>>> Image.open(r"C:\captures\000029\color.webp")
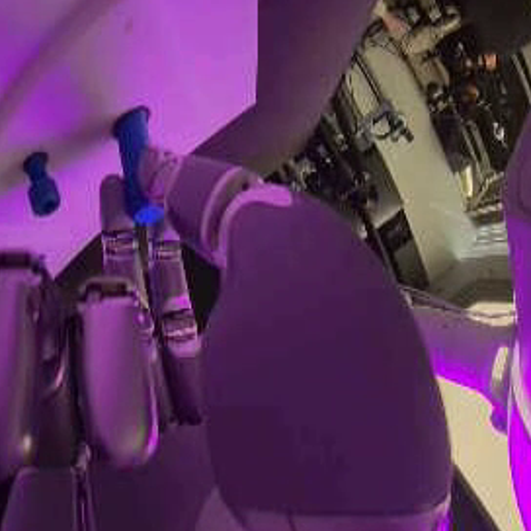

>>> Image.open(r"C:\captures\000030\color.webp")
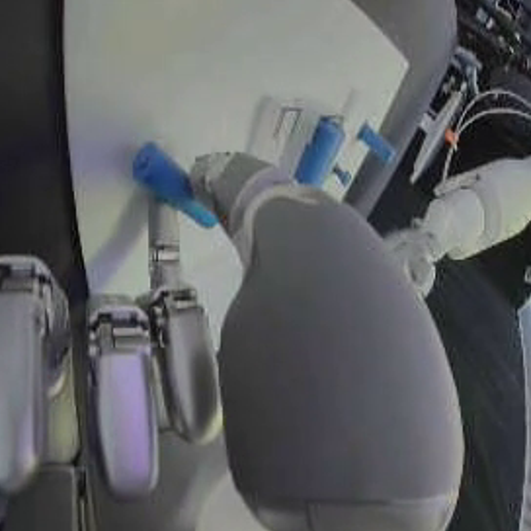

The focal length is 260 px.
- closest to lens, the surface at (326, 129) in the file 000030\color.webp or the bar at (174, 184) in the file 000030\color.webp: the bar at (174, 184) in the file 000030\color.webp
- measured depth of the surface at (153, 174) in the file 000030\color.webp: 0.109 metres
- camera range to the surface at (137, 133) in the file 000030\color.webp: 0.103 metres
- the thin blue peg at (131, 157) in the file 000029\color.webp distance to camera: 0.108 metres
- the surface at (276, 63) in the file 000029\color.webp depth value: 0.185 metres
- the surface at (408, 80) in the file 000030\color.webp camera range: 0.357 metres
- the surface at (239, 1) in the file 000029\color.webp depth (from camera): 0.103 metres
